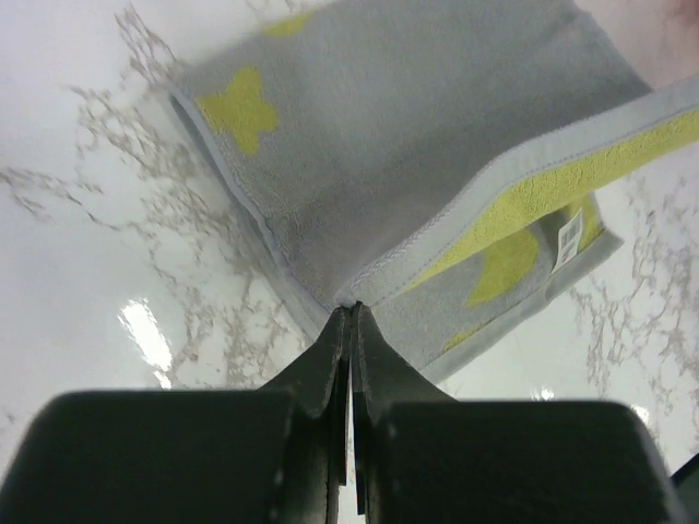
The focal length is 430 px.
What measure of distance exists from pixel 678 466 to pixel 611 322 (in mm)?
164

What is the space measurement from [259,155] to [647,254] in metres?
0.33

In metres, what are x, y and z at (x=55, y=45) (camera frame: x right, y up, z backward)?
(-0.152, 0.111, -0.214)

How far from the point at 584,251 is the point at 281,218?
234 millimetres

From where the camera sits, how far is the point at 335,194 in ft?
0.85

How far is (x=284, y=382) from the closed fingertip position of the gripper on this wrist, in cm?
6.6

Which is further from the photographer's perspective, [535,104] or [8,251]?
[535,104]

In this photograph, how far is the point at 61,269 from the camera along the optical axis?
220 mm

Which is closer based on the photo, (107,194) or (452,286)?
(107,194)

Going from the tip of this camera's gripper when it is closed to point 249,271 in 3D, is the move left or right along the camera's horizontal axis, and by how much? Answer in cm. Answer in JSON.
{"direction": "left", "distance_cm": 6.1}

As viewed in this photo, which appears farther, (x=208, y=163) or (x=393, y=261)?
(x=208, y=163)

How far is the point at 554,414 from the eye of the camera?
3.4 cm

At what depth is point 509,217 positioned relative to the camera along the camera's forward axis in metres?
0.19

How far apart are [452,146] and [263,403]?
0.27 metres

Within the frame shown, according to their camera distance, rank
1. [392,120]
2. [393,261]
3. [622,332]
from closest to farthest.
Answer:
[393,261] → [392,120] → [622,332]

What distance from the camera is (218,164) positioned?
240 mm

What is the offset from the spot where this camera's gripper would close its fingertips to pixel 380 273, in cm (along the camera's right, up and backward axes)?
(1.1, 1.5, -0.5)

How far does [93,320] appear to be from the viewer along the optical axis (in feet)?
0.74

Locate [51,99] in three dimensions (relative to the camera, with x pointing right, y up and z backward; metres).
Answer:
(-0.154, 0.083, -0.215)

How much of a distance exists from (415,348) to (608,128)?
17.0 cm

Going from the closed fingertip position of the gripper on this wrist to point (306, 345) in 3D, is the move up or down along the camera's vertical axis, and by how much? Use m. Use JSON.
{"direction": "down", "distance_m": 0.032}

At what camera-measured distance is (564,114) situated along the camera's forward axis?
30.9 cm

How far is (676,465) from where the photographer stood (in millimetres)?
384

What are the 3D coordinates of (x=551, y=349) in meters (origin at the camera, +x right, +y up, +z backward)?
(0.150, -0.066, -0.329)

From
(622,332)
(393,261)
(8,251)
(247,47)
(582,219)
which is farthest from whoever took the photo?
(622,332)

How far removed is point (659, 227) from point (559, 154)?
0.24m

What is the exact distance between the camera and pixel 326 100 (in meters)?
0.26
